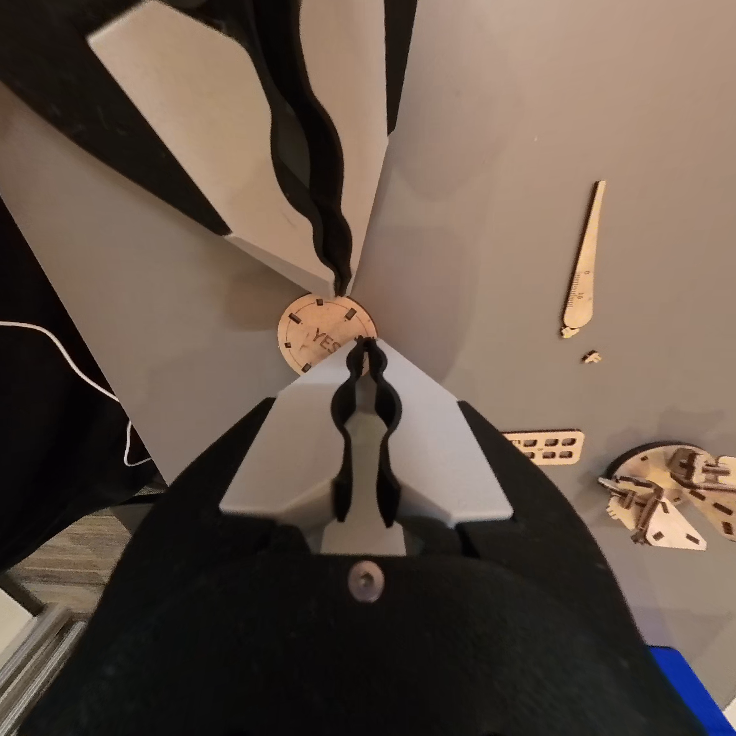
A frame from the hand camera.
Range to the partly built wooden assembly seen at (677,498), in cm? 18.7
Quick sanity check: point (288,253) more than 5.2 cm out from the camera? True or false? True
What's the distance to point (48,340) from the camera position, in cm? 17.9
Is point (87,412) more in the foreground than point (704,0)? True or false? False
